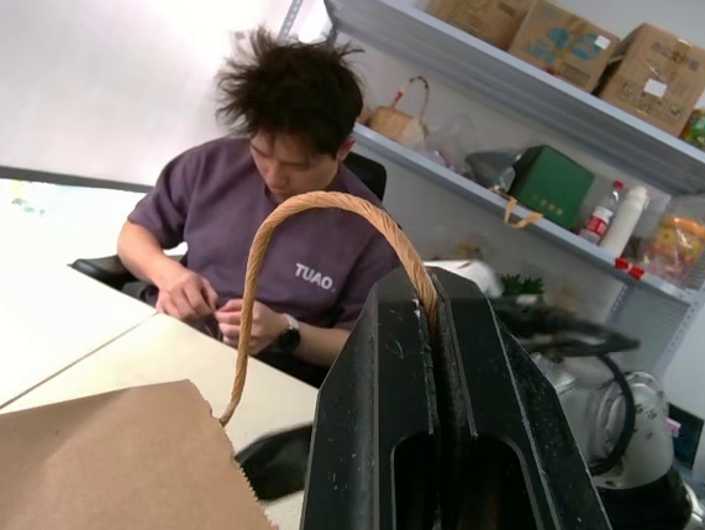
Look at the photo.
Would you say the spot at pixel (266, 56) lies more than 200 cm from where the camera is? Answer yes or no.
no
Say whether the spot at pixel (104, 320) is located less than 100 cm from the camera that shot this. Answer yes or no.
yes
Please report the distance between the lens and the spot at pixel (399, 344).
7 cm
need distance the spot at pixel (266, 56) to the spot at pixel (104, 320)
46 cm
